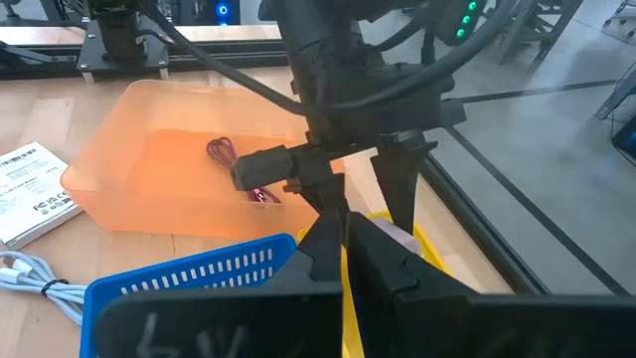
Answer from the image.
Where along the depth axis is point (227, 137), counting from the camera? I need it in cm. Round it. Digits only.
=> 43
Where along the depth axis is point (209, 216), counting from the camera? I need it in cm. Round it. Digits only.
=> 30
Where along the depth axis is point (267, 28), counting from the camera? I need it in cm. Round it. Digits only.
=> 70
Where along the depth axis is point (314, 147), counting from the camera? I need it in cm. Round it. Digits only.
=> 22
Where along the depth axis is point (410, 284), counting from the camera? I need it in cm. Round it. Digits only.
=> 6
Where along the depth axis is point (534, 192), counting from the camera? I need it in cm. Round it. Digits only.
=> 179
